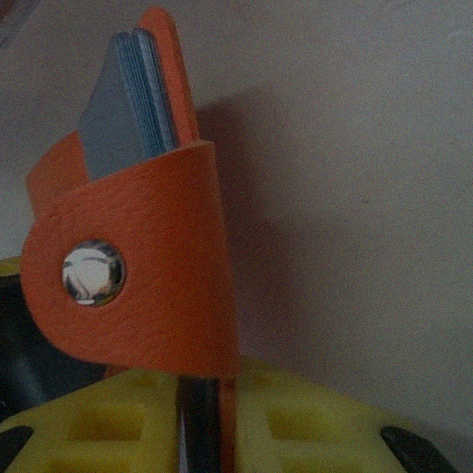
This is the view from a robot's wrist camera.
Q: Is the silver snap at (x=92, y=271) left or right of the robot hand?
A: left
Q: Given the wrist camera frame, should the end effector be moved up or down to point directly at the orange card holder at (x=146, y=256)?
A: up
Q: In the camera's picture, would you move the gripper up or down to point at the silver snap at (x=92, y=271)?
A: up
